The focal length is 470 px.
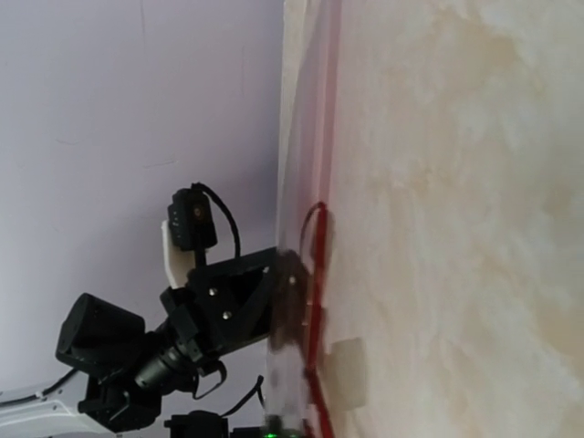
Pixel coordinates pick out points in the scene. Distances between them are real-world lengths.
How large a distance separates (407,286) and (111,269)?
2.008ft

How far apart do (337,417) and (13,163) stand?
563mm

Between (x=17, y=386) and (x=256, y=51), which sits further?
(x=17, y=386)

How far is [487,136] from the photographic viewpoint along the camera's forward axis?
0.125 meters

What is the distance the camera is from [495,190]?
12.1 cm

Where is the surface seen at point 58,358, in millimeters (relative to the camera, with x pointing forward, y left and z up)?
(382, 204, -124)

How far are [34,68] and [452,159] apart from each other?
23.17 inches

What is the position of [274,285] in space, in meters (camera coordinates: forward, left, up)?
(0.341, 0.010, -0.049)

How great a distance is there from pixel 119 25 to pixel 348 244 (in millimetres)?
451

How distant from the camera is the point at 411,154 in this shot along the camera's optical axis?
0.179 meters

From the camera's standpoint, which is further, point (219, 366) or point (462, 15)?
point (219, 366)

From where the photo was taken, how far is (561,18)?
9.0cm

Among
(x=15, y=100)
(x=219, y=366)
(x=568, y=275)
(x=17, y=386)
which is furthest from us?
(x=17, y=386)

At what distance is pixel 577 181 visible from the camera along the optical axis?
0.089 metres

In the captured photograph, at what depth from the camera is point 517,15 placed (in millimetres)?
106

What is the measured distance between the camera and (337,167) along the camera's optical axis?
0.296 metres

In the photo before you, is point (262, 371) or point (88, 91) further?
point (262, 371)

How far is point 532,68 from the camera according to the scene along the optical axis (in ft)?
0.335

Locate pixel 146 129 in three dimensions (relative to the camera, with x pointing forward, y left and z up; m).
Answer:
(0.612, 0.191, 0.122)

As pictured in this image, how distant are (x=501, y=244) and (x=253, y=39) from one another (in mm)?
527

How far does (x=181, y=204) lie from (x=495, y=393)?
12.68 inches

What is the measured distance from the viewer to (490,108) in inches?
4.81

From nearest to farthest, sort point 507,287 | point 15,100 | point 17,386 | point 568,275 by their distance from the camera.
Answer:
point 568,275
point 507,287
point 15,100
point 17,386
